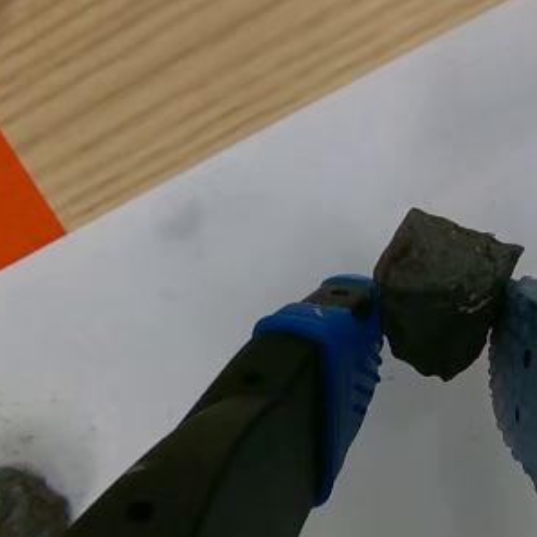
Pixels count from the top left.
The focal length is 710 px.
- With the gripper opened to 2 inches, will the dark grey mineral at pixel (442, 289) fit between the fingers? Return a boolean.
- true
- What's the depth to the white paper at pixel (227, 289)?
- ~14.3 centimeters
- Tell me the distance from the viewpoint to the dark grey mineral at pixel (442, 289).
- ~13.1 centimeters
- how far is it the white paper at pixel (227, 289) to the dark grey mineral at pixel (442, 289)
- ~4.3 centimeters
